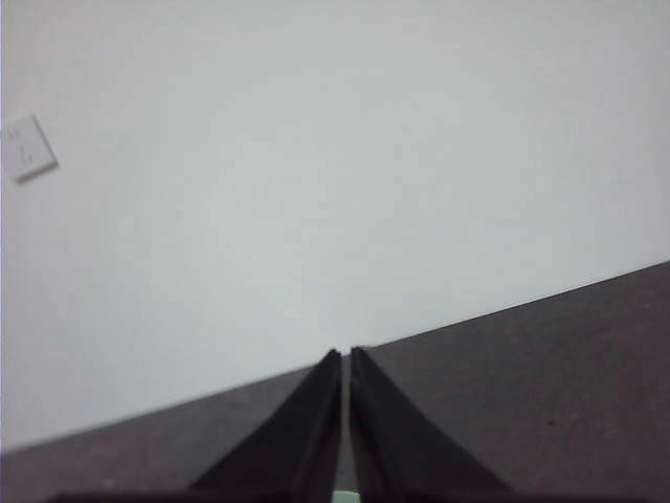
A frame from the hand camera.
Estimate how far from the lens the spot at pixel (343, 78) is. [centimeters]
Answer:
~69.2 cm
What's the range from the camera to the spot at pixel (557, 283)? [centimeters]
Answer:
~73.4 cm
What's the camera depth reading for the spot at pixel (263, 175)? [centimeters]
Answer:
~74.5 cm
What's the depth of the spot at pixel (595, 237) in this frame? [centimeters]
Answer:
~70.8 cm
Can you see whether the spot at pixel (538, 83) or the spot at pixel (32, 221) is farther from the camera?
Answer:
The spot at pixel (32, 221)
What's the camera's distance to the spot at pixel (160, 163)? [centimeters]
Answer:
~76.0 cm
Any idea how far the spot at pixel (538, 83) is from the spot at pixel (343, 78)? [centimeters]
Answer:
~27.3 cm
